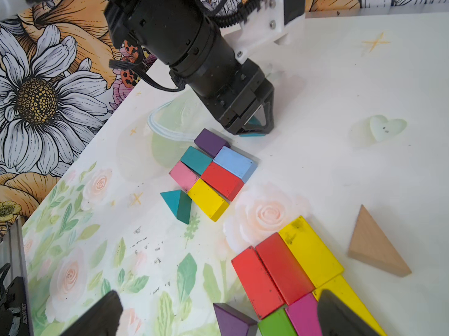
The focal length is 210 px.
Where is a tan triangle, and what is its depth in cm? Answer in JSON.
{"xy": [373, 249], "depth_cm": 16.7}
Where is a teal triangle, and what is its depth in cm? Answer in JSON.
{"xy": [171, 197], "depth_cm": 29.3}
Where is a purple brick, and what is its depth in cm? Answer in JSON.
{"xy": [209, 142], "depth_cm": 32.3}
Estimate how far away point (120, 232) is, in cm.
35.3
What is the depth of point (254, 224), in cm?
25.0
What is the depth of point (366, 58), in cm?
27.5
